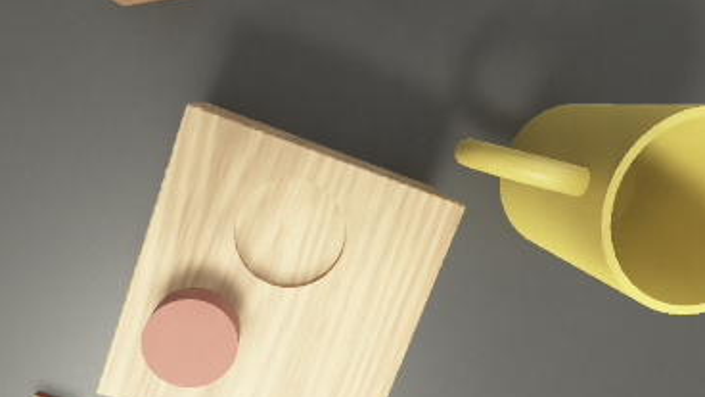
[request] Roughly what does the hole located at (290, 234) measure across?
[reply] About 4.0 centimeters.
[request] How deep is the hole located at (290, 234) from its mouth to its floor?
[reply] About 0.4 centimeters.
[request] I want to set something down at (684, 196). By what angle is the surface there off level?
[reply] About 90 deg.
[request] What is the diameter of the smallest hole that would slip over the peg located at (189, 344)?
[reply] About 3.2 centimeters.
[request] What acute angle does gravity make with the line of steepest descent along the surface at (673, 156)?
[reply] About 0 deg.
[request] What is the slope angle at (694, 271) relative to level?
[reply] About 90 deg.
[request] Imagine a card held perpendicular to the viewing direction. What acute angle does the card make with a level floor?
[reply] About 11 deg.
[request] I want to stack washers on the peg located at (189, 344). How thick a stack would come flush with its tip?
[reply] About 1.3 centimeters.
